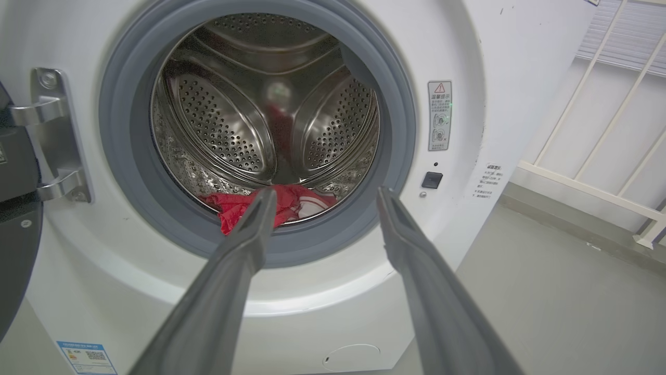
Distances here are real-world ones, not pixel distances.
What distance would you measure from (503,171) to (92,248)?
518 millimetres

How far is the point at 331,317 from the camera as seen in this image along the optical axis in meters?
0.416

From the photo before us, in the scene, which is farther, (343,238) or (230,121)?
(230,121)

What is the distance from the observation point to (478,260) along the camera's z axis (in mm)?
995

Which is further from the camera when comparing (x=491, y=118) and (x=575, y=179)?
(x=575, y=179)

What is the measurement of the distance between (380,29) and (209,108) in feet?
1.702

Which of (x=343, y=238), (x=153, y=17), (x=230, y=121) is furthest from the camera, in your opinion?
(x=230, y=121)

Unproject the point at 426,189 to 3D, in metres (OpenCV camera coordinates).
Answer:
(0.127, 0.011, 0.339)

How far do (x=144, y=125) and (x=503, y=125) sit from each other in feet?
1.352

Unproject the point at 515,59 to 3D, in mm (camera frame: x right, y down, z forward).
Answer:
(185, -123, 250)

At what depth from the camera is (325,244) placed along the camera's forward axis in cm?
36.2

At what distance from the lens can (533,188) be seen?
1607 mm

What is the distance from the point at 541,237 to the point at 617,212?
2.521 feet

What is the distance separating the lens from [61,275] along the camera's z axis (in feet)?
1.006

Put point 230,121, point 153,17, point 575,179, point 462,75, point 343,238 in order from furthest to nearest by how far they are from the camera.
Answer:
point 575,179, point 230,121, point 343,238, point 462,75, point 153,17

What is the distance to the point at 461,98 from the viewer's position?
28.1 cm

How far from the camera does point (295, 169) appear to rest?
720mm

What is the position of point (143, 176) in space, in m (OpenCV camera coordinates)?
(-0.214, -0.006, 0.290)

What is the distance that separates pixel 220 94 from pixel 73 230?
414mm

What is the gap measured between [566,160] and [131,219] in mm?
2035

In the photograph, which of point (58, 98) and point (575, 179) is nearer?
point (58, 98)

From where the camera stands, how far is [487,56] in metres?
0.245

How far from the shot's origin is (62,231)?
280 millimetres
